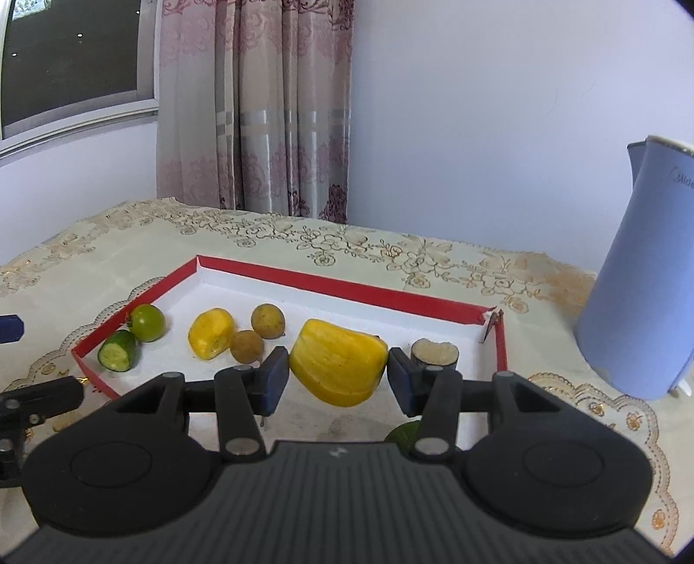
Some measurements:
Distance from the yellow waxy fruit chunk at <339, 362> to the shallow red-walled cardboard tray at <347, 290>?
0.17 meters
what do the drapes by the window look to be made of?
Patterned fabric
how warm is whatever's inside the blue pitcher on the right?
Can't tell from a photo
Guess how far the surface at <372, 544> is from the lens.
0.03 meters
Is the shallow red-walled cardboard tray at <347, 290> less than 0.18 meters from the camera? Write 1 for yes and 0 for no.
0
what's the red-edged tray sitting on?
A floral-patterned tablecloth
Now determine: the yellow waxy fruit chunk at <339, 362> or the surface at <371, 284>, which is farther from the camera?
The surface at <371, 284>
